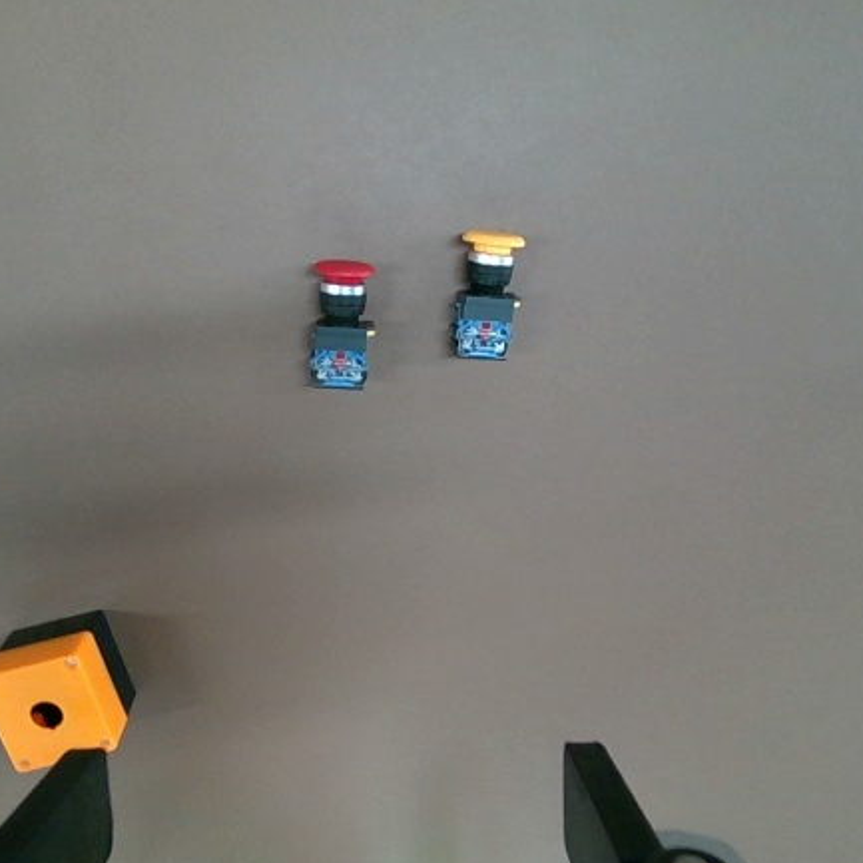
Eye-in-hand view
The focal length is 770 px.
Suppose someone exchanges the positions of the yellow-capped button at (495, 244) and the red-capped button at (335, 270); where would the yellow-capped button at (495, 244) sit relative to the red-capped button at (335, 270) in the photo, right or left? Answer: left
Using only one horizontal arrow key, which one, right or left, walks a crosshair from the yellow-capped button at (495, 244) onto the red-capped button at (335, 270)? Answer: left
